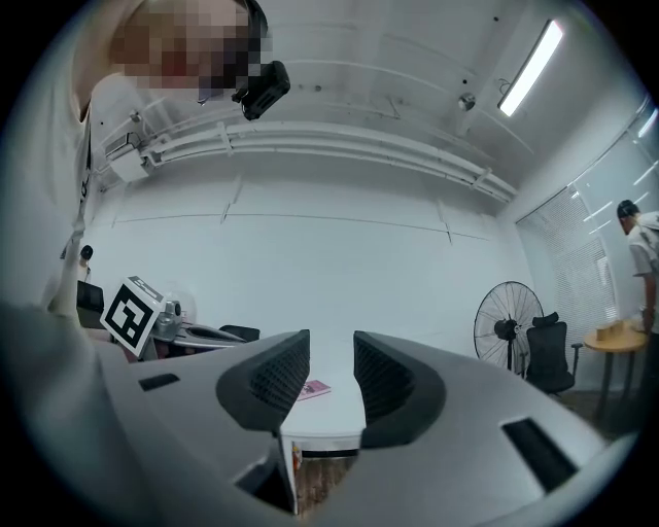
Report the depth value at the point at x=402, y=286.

4.5 feet

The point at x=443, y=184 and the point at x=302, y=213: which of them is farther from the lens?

the point at x=443, y=184

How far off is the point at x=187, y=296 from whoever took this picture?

3.7 feet

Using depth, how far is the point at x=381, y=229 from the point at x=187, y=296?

6.6 feet

